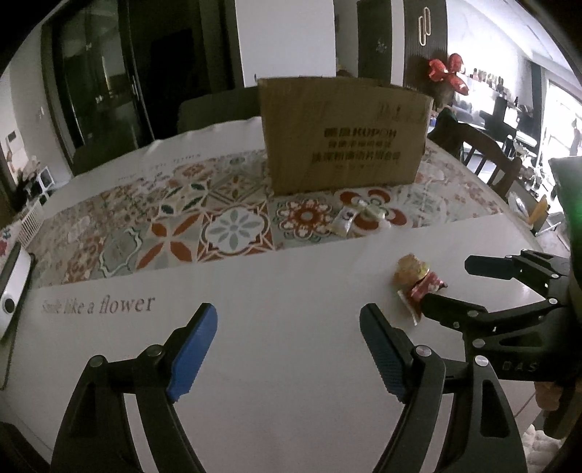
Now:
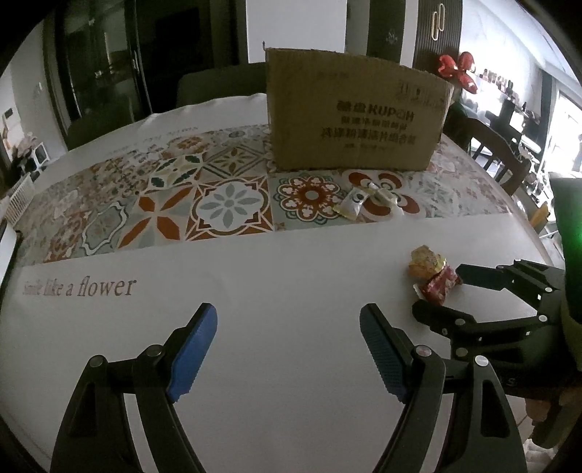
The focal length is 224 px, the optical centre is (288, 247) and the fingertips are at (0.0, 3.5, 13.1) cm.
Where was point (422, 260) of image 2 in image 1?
[407, 268]
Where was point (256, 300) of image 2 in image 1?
[260, 310]
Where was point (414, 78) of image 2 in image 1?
[393, 97]
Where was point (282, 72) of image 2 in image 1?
[273, 103]
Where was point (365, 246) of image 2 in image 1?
[355, 259]
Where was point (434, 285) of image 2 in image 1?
[418, 290]
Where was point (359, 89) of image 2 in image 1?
[343, 114]
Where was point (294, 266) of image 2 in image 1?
[292, 279]
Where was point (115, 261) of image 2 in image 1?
[133, 281]
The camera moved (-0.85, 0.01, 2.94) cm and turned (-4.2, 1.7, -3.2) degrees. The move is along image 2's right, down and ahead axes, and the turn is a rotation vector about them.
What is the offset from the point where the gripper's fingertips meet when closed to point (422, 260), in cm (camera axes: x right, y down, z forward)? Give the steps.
In image 1: (407, 268)
Lens distortion: too large to triangulate
Depth by eye ~ 16.2 cm
Right of the camera ~ 11.2 cm
Down from the camera ~ 1.1 cm
Offset = (right, down, depth) - fingertips = (11.2, 1.1, 16.2) - (0.0, 3.5, 13.1) = (11.2, -2.4, 3.1) cm
Between the fingers? no
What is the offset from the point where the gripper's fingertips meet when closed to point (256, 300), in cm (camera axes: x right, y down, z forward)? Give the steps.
In image 1: (260, 310)
Lens distortion: small
Without the rotation = (260, 310) rotated by (4.2, -1.7, 3.2) degrees = (251, 291)
Shift in y = 291 - 300 = -9 px, too small to triangulate
Depth by eye ~ 16.3 cm
Right of the camera ~ -2.4 cm
Down from the camera ~ 4.0 cm
Offset = (right, down, depth) - fingertips = (-2.4, 4.0, 16.3) - (0.0, 3.5, 13.1) = (-2.4, 0.5, 3.2) cm
Between the fingers? no
